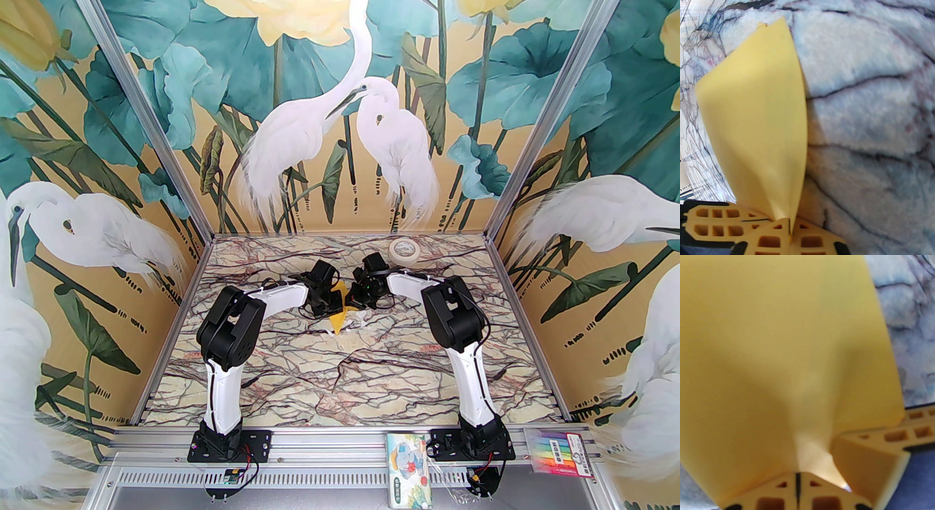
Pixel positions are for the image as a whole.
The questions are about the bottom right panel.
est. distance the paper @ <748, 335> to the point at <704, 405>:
28mm
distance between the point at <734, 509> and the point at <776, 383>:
48mm
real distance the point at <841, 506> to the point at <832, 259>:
90mm
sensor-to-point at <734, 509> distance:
57mm
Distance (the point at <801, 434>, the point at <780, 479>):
22mm
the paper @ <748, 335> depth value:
62mm
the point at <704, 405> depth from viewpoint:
62mm
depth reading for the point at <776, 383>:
72mm
